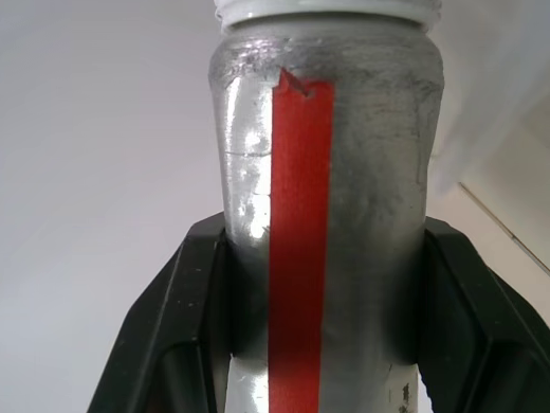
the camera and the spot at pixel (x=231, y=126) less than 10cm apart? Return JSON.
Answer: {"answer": true}
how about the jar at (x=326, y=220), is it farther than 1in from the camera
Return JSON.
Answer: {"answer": true}
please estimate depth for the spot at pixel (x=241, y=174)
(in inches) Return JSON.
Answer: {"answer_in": 2.8}
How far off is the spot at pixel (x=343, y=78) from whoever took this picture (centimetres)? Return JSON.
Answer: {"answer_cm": 6.1}
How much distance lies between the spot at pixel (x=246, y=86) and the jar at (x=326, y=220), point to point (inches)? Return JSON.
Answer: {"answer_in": 1.0}
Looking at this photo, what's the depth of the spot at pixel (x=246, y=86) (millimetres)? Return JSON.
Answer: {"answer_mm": 66}
